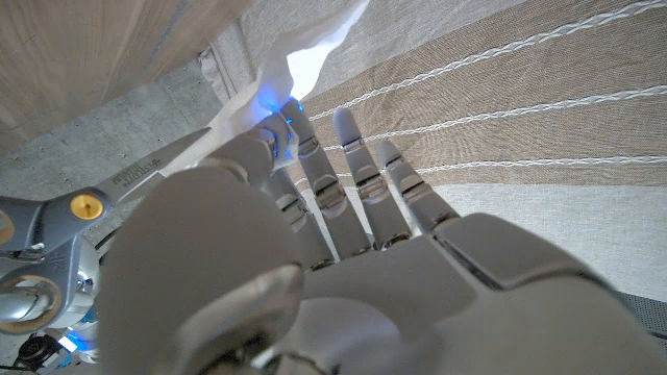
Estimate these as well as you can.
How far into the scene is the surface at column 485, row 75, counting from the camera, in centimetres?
42.3 centimetres
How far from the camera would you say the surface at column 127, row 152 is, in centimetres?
75.6 centimetres
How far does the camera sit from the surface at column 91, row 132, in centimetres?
69.4 centimetres
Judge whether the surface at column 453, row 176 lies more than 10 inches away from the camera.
Yes
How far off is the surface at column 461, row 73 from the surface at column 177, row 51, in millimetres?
687 millimetres
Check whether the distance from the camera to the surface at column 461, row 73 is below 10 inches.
No
